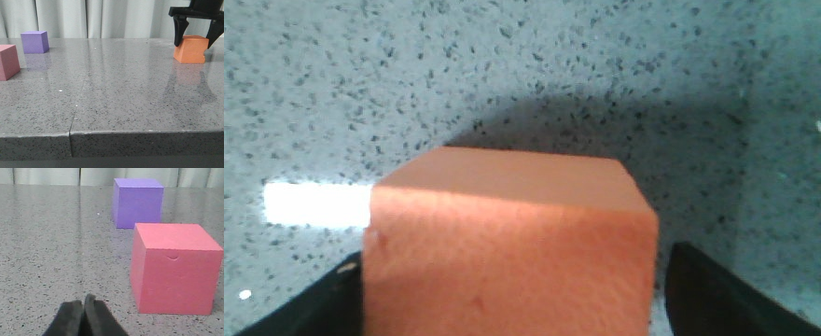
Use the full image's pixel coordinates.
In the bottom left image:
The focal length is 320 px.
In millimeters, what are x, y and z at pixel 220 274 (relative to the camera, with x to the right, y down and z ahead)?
(111, 24, 350)

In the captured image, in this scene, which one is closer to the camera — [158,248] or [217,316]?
[158,248]

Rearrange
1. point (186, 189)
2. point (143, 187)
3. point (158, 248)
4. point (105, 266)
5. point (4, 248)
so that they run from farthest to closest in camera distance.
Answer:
1. point (186, 189)
2. point (143, 187)
3. point (4, 248)
4. point (105, 266)
5. point (158, 248)

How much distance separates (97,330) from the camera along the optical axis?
0.095 m

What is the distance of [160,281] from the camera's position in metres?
0.263

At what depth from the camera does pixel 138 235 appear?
0.286 m

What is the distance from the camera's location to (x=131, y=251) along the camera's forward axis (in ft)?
1.286

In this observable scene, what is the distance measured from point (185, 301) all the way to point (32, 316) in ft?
0.410

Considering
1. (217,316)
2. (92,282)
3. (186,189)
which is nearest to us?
(217,316)

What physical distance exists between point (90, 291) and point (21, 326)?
0.077 m

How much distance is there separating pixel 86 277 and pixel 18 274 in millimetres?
70

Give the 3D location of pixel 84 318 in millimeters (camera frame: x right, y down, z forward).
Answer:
(-9, 23, 110)

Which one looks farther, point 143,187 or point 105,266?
point 143,187

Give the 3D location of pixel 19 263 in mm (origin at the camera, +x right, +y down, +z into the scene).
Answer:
(-101, 13, 346)

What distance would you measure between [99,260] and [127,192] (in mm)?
125

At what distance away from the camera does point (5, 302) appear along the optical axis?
0.276 metres

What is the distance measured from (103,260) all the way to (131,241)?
0.232ft

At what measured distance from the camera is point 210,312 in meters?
0.279

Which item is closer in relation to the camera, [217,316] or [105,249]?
[217,316]

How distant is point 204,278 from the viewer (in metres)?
0.264

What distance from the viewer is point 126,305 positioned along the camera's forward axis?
0.283 meters

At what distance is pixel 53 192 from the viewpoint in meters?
0.637

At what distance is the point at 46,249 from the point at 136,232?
132mm
